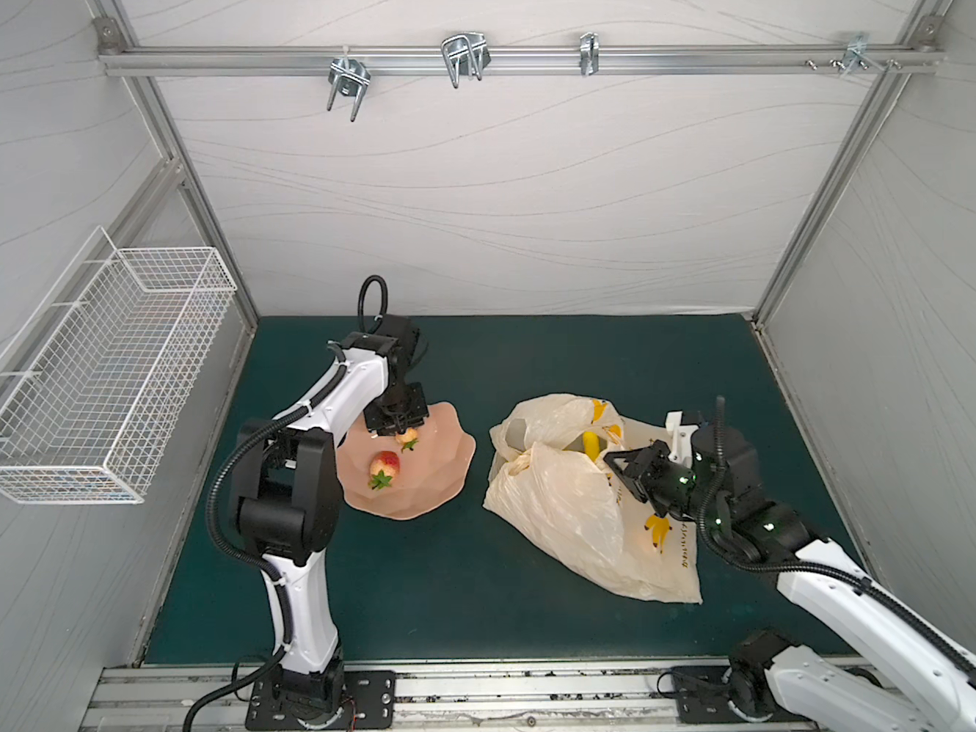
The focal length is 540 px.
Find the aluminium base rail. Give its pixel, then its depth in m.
(618, 700), 0.766 m
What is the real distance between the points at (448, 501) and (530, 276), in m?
0.55
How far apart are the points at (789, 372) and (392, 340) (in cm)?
93.9
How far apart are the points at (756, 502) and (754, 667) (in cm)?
21.9
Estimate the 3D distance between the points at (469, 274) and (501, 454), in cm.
43.4
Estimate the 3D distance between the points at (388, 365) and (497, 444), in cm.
35.7
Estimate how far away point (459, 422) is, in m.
0.99
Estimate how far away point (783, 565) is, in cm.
54.5
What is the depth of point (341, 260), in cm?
116.2
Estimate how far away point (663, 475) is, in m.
0.70
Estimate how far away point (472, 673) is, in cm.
78.4
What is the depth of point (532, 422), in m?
0.93
